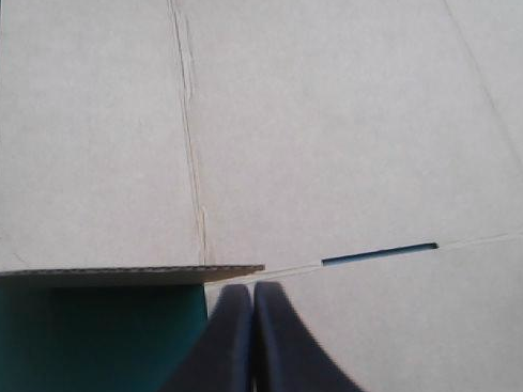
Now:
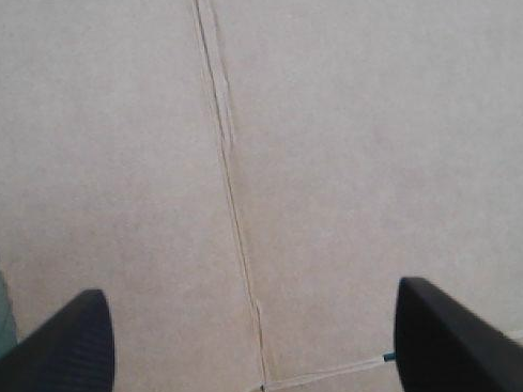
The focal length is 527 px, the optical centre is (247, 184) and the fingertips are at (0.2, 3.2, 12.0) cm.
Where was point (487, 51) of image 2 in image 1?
[383, 44]
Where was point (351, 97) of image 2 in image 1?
[284, 68]
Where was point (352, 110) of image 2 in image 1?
[285, 76]
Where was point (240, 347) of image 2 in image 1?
[183, 245]
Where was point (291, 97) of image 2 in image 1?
[238, 67]
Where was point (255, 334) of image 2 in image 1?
[199, 234]
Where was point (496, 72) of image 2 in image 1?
[393, 56]
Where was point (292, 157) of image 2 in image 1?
[238, 104]
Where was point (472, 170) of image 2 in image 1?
[384, 116]
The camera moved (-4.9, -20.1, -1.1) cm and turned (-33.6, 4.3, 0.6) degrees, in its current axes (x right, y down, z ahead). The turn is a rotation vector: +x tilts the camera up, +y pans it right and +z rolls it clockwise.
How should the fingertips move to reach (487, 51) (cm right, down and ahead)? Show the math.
In image 1: (383, 44)
Lens distortion: small
Without the rotation = (383, 44) rotated by (33.6, -4.3, -0.6) degrees = (387, -404)
Disparity in y = -404 - 51 = -455 px
Pixels from centre = -404 - 184 = -588 px
Depth = (focal length * move down - pixels from centre * move ahead) / disparity = (527 * (-20.1) - (-588) * (-1.1)) / (-455) = (-10592.7 - 646.8) / (-455) = -11239.5 / (-455) = 24.7 cm
Right of the camera ≈ 11.1 cm
Down from the camera ≈ -6.1 cm
Offset = (right, down, depth) - fingertips = (11.1, -6.1, 24.7) - (0.2, 3.2, 12.0) = (10.9, -9.3, 12.7) cm
Is that point where the fingertips would close? no
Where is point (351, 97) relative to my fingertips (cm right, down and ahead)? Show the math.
In image 1: (284, 68)
Lens distortion: small
Without the rotation = (284, 68) rotated by (33.6, -4.3, -0.6) degrees = (246, -361)
Disparity in y = -361 - 97 = -458 px
Pixels from centre = -361 - 184 = -545 px
Depth = (focal length * move down - pixels from centre * move ahead) / disparity = (527 * (-20.1) - (-545) * (-1.1)) / (-458) = (-10592.7 - 599.5) / (-458) = -11192.2 / (-458) = 24.4 cm
Right of the camera = (x - centre x) * depth / focal length = (351 - 247) * 24.4 / 527 = 4.8 cm
Down from the camera = (y - centre y) * depth / focal length = (97 - 184) * 24.4 / 527 = -4.0 cm
Offset = (right, down, depth) - fingertips = (4.8, -4.0, 24.4) - (0.2, 3.2, 12.0) = (4.6, -7.2, 12.4) cm
Is that point where the fingertips would close? no
